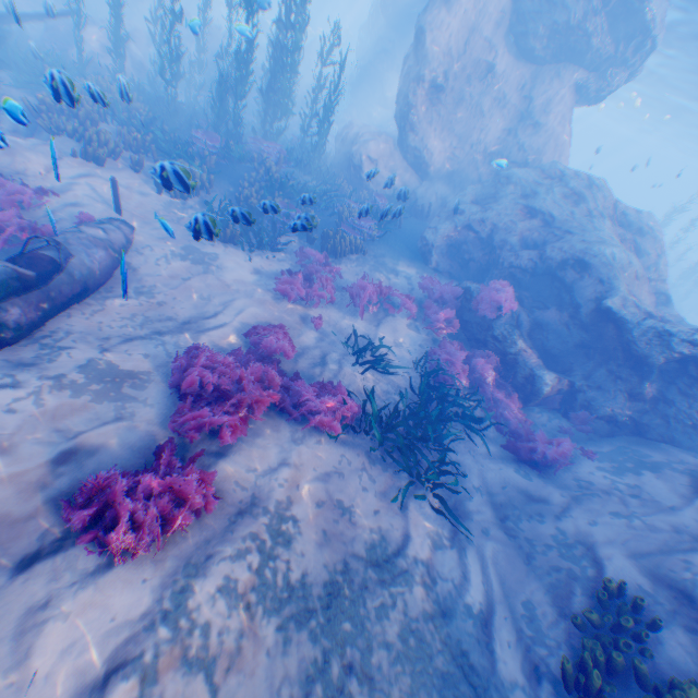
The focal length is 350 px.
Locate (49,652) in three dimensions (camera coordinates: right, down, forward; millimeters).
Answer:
(-2516, 2553, 2934)

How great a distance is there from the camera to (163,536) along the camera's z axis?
4.12 m

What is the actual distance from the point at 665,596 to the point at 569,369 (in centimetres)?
588

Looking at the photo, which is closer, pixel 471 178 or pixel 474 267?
pixel 474 267

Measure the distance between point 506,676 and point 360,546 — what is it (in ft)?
8.45

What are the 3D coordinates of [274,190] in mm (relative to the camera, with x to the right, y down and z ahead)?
(-2818, -5986, 13164)

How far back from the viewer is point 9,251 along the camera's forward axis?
24.4 ft

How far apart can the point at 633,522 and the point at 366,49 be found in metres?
39.7

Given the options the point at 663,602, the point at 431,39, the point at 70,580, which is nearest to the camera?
the point at 70,580

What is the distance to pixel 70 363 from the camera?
5629 millimetres

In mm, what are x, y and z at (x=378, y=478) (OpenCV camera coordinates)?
(577, 2487, 6715)

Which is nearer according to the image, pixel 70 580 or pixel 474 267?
pixel 70 580

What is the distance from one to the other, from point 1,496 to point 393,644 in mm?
4888

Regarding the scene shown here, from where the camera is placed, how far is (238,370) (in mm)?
6438

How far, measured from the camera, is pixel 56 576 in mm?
3303

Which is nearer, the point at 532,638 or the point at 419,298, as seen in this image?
the point at 532,638

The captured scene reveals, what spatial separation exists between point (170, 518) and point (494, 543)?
5.76 m

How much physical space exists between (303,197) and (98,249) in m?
4.74

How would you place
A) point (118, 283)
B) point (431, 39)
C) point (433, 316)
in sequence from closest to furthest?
point (118, 283) < point (433, 316) < point (431, 39)

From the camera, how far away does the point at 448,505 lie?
6996 millimetres

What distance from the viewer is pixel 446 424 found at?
8711 millimetres

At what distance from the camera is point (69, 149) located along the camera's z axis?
10.5 m

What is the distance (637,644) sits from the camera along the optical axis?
5.07m
